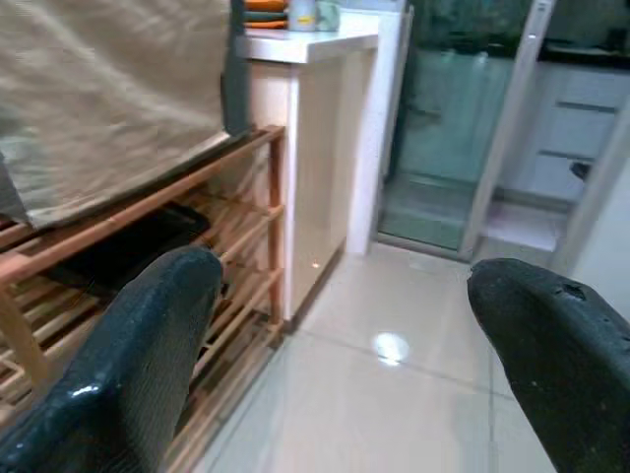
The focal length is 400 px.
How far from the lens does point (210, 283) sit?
0.313 ft

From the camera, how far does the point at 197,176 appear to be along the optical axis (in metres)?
0.586

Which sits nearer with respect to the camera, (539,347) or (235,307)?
(539,347)

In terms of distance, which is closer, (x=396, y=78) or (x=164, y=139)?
(x=164, y=139)

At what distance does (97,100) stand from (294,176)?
50.6cm

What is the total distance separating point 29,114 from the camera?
1.189 feet

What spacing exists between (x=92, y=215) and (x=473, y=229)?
4.299 ft

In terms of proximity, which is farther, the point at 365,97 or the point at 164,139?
the point at 365,97

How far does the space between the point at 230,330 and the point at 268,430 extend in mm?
269

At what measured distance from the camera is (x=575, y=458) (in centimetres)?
7.0

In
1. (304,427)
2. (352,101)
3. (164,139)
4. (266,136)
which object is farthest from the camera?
(352,101)

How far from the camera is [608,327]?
0.214 ft

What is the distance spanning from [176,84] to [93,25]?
5.23 inches

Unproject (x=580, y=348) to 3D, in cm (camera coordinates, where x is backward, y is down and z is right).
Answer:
(-6.6, 1.9, 4.4)

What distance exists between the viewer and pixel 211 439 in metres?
0.888

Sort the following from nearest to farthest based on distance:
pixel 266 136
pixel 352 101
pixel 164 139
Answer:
pixel 164 139
pixel 266 136
pixel 352 101

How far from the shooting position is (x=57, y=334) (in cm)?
57.6

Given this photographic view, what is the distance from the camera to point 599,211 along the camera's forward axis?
1166 mm

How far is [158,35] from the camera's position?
46.4 centimetres

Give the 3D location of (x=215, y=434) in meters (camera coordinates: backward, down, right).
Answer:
(-0.899, 0.453, -0.221)

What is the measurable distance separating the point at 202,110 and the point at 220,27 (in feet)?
0.383

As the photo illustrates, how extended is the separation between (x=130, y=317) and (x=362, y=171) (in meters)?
1.335

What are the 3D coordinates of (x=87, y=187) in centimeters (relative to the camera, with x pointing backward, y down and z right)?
(-42.8, -4.9, -24.2)
